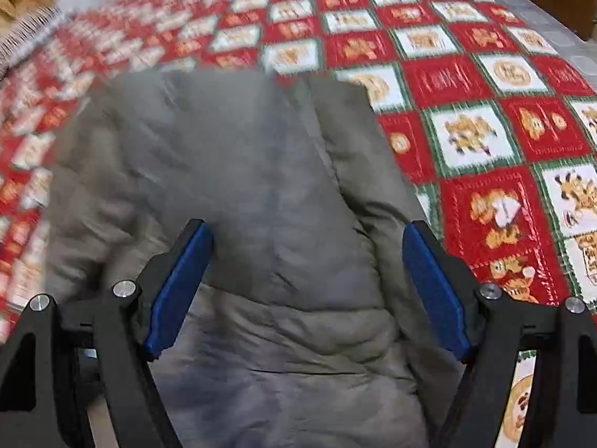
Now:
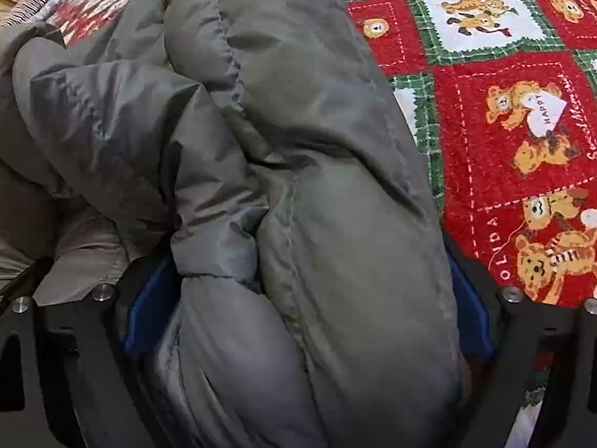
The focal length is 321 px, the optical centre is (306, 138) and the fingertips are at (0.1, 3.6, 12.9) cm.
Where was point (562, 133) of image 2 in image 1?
[515, 224]
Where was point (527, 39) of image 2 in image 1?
[501, 158]
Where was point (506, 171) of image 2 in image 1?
[481, 247]
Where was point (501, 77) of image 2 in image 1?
[482, 188]
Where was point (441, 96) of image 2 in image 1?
[444, 201]
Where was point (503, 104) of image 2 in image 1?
[481, 207]
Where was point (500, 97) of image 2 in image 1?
[480, 202]
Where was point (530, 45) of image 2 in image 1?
[502, 163]
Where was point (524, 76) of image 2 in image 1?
[496, 186]
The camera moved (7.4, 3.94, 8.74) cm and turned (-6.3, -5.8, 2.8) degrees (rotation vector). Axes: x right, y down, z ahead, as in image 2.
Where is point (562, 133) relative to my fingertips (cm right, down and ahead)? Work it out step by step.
Same point in image 1: (515, 224)
Lens distortion: too large to triangulate
Depth by eye ≈ 11.1 cm
Right of the camera ≈ 11.6 cm
Down from the camera ≈ -0.2 cm
From the fingertips = (right, down, depth) − fingertips = (11.6, -0.2, 11.1) − (0.1, 3.6, 12.9) = (11.5, -3.8, -1.8) cm
Between the fingers? no
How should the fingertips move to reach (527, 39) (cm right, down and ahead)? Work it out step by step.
Same point in image 1: (501, 158)
Lens distortion: too large to triangulate
Depth by eye ≈ 15.1 cm
Right of the camera ≈ 13.2 cm
Down from the camera ≈ -5.9 cm
From the fingertips = (right, down, depth) − fingertips = (13.2, -5.9, 15.1) − (0.1, 3.6, 12.9) = (13.1, -9.5, 2.2) cm
Between the fingers? no
